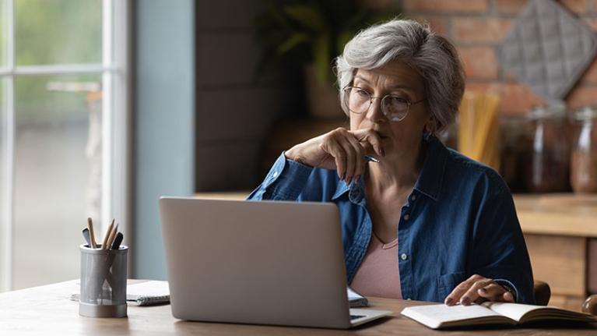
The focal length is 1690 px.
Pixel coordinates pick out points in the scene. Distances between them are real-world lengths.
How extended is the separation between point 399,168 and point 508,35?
239cm

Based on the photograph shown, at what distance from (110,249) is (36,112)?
2.71m

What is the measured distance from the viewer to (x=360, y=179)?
4177mm

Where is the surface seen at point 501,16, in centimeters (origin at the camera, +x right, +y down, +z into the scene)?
(77, -57, 643)

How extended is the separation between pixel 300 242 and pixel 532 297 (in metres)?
0.95

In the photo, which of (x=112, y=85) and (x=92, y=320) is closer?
(x=92, y=320)

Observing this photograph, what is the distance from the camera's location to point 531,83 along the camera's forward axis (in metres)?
6.37

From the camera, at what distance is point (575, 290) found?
5302 millimetres

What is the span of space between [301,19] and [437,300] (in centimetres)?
281

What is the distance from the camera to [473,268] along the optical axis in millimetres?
3900

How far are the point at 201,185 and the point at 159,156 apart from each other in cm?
21

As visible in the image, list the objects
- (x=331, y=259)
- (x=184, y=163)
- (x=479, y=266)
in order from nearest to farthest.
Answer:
(x=331, y=259)
(x=479, y=266)
(x=184, y=163)

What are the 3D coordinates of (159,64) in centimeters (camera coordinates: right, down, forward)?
(-52, -39, 635)

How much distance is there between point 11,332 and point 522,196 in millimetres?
3404

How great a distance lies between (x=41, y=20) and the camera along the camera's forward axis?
19.2 feet

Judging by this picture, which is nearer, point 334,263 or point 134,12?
point 334,263

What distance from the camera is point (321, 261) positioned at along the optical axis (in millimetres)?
2985

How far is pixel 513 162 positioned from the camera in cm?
631

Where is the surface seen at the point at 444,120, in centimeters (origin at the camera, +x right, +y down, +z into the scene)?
(36, -12, 415)

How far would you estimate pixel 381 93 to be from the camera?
155 inches

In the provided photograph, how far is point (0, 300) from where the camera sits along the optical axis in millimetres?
3525

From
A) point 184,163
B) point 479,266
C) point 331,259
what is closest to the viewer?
point 331,259

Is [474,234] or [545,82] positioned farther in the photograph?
[545,82]
